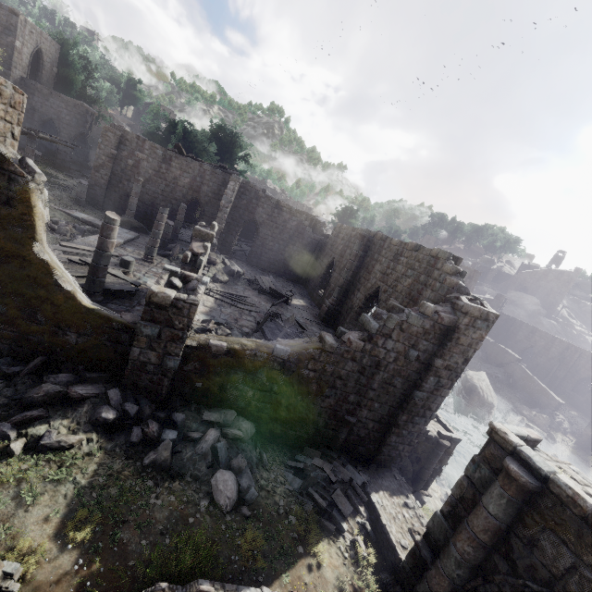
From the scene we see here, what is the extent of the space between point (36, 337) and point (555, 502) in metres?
12.9

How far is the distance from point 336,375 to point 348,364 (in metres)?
0.56

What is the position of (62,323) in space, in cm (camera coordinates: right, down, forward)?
(-651, 76, 825)

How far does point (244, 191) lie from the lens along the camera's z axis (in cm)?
2639

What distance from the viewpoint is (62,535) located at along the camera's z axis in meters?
5.67

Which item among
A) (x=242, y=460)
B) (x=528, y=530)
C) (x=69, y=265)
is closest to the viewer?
(x=528, y=530)

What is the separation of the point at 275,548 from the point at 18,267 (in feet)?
32.1

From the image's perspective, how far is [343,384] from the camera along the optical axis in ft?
35.2

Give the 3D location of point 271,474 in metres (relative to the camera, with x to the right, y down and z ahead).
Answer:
(-0.78, 5.73, 9.47)

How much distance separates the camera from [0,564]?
457 cm

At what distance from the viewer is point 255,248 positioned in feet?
92.5

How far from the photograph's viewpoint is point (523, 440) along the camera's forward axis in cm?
731

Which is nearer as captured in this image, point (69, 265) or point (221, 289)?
point (69, 265)

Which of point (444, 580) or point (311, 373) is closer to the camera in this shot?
point (444, 580)

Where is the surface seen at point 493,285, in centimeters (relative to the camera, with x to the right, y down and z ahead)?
(5137, -277, 7700)

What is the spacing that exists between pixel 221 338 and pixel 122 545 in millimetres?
5339

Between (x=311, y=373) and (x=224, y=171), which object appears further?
(x=224, y=171)

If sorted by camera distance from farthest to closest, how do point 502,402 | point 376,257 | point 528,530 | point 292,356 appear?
1. point 502,402
2. point 376,257
3. point 292,356
4. point 528,530

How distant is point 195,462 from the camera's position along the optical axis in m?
8.20

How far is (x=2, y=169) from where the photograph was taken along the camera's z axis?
7.01 meters

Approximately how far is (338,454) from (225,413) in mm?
4637

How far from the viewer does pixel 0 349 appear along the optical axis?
8.18m

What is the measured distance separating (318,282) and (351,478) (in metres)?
16.9
